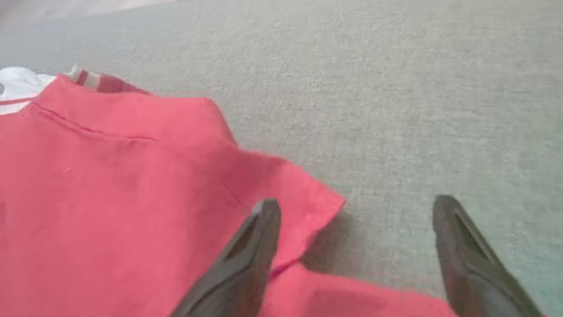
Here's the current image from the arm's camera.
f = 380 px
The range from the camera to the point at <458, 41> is 9 inches.
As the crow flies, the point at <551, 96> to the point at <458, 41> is 3 inches.
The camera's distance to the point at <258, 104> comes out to 10 inches.
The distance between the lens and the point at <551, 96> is 7 inches.
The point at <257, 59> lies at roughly 11 inches from the camera.
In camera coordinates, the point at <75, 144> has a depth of 8 inches.
